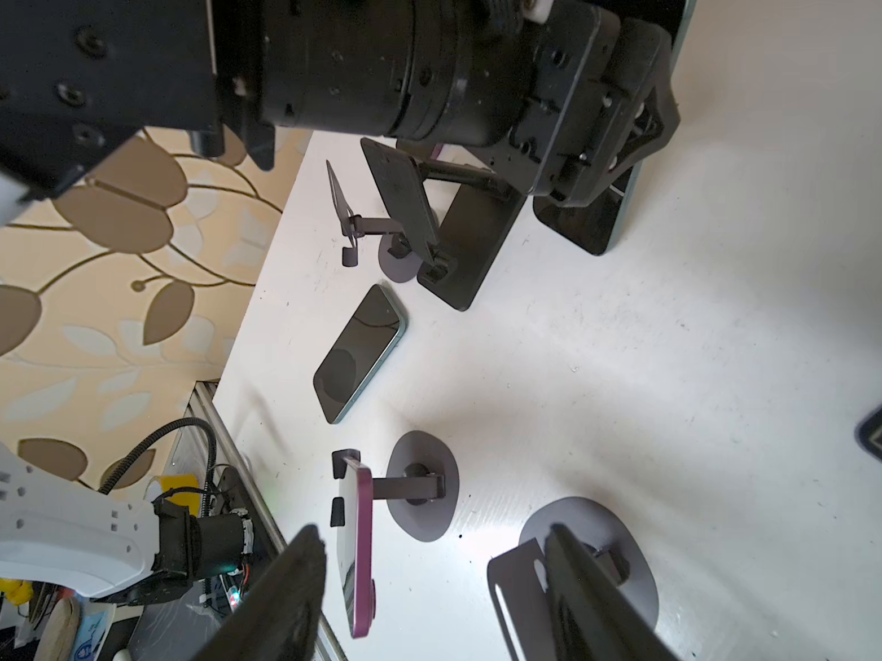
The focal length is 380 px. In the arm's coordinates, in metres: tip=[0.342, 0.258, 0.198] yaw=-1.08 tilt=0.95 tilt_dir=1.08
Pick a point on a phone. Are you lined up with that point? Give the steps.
Phone: pixel (373, 330)
Going straight down, the gripper lands at: (617, 488)
Gap right in the image ≈ -0.220 m
Gap up in the image ≈ 0.133 m
Image right, in the arm's axes = (cos(yaw), sin(yaw)) = (cos(-1.08), sin(-1.08)) = (0.471, -0.882)
Image up, in the arm's axes = (-sin(yaw), cos(yaw)) = (0.882, 0.471)
Move = gap right × image right + gap up × image up = -0.220 × (0.471, -0.882) + 0.133 × (0.882, 0.471) = (0.014, 0.257) m
New position = tip + move = (0.342, 0.258) + (0.014, 0.257) = (0.356, 0.515) m
Distance to move = √(0.014² + 0.257²) = 0.257 m
Lined up (within 0.02 m)? 0.257 ≥ 0.02, so no
